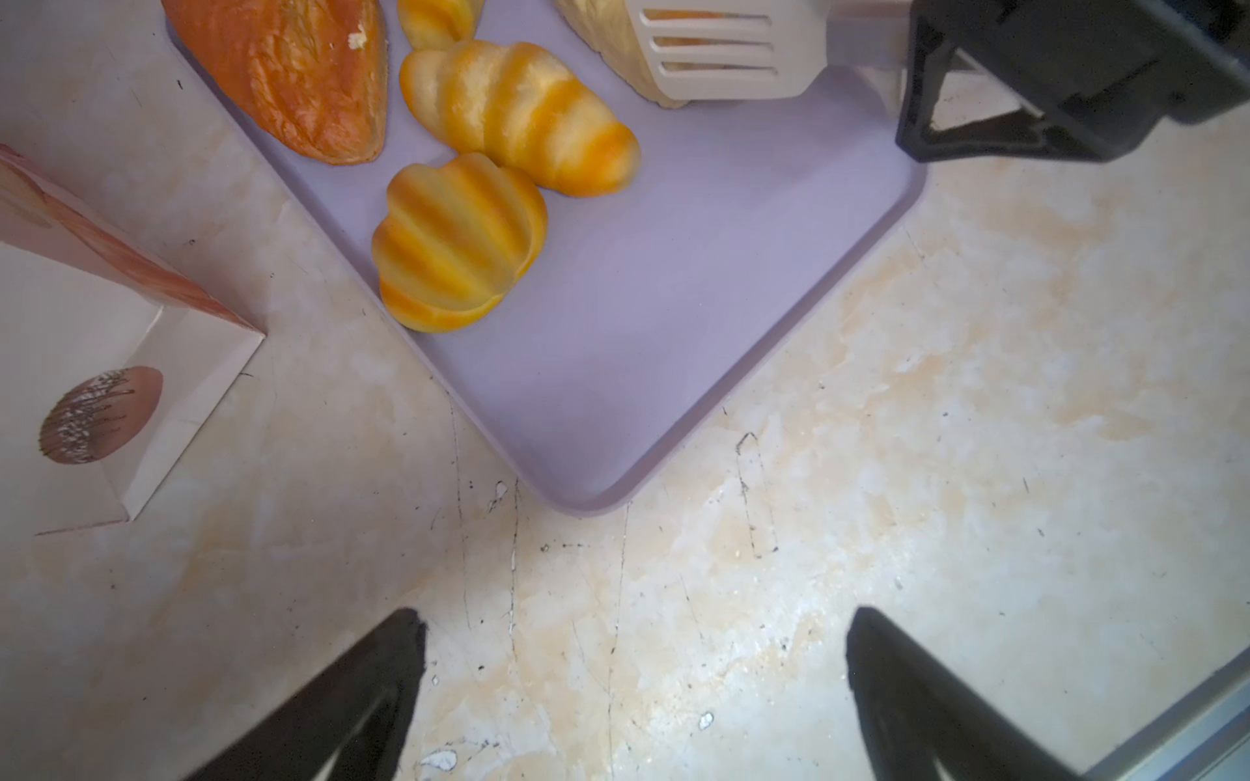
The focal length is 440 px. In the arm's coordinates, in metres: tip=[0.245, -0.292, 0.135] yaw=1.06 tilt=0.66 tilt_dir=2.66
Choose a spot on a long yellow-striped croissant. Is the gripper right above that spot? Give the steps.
Long yellow-striped croissant: at (521, 114)
Spot straight below the gripper: (636, 549)
Gap right in the picture: about -0.054 m
Gap up in the picture: about 0.195 m
Picture right, in the arm's axes = (cos(yaw), sin(yaw)) = (cos(1.06), sin(1.06)) = (0.489, 0.872)
Picture up, in the arm's axes = (-sin(yaw), cos(yaw)) = (-0.872, 0.489)
Move = gap right * picture right + gap up * picture up = -0.054 * (0.489, 0.872) + 0.195 * (-0.872, 0.489) = (-0.196, 0.048) m
Target = tip + move = (0.245, -0.292) + (-0.196, 0.048) = (0.049, -0.244) m
Length of the move = sqrt((-0.196)^2 + 0.048^2) = 0.202 m
Lined up (within 0.02 m)? 0.202 >= 0.02, so no
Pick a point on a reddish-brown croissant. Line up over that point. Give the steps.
Reddish-brown croissant: at (298, 73)
Spot straight below the gripper: (636, 549)
Gap right in the picture: about -0.168 m
Gap up in the picture: about 0.218 m
Picture right, in the arm's axes = (cos(yaw), sin(yaw)) = (cos(1.06), sin(1.06)) = (0.489, 0.872)
Picture up, in the arm's axes = (-sin(yaw), cos(yaw)) = (-0.872, 0.489)
Move = gap right * picture right + gap up * picture up = -0.168 * (0.489, 0.872) + 0.218 * (-0.872, 0.489) = (-0.272, -0.040) m
Target = tip + move = (0.245, -0.292) + (-0.272, -0.040) = (-0.027, -0.332) m
Length of the move = sqrt((-0.272)^2 + (-0.040)^2) = 0.275 m
Lined up before the move (within 0.02 m)? 0.275 >= 0.02, so no
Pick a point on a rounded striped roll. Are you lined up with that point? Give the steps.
Rounded striped roll: at (459, 243)
Spot straight below the gripper: (636, 549)
Gap right in the picture: about -0.077 m
Gap up in the picture: about 0.127 m
Picture right, in the arm's axes = (cos(yaw), sin(yaw)) = (cos(1.06), sin(1.06)) = (0.489, 0.872)
Picture up, in the arm's axes = (-sin(yaw), cos(yaw)) = (-0.872, 0.489)
Move = gap right * picture right + gap up * picture up = -0.077 * (0.489, 0.872) + 0.127 * (-0.872, 0.489) = (-0.148, -0.005) m
Target = tip + move = (0.245, -0.292) + (-0.148, -0.005) = (0.097, -0.297) m
Length of the move = sqrt((-0.148)^2 + (-0.005)^2) = 0.148 m
Lined up (within 0.02 m)? 0.148 >= 0.02, so no
